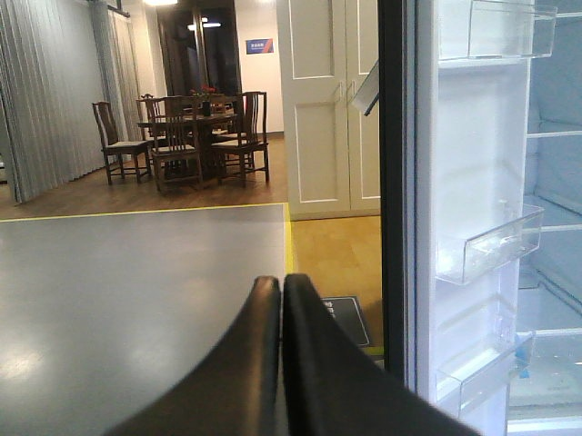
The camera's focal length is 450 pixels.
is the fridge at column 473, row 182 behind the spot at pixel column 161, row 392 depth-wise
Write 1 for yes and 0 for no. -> 0
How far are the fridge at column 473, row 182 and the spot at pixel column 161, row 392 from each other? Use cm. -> 133.5
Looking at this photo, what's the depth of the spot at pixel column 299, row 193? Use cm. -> 382.6
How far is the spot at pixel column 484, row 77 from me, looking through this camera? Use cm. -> 85.2
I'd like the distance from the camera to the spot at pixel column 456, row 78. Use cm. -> 80.4
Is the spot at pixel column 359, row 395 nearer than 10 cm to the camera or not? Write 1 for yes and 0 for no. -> 1
